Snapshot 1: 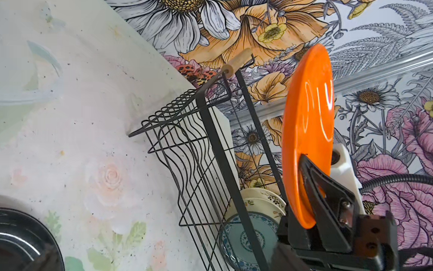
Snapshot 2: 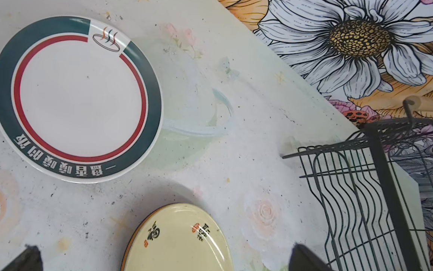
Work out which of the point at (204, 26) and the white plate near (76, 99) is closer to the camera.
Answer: The white plate near (76, 99)
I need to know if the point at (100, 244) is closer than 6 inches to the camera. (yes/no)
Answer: No
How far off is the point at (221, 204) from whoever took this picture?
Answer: 15.3 inches
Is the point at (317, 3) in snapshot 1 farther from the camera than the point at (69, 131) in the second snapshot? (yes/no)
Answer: Yes
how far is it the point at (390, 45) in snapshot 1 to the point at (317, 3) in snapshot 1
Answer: 12.1 inches
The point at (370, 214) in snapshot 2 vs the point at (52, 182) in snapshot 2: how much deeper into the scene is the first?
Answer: 16.0 inches
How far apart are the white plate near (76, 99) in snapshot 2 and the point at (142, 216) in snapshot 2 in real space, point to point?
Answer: 6.1 inches
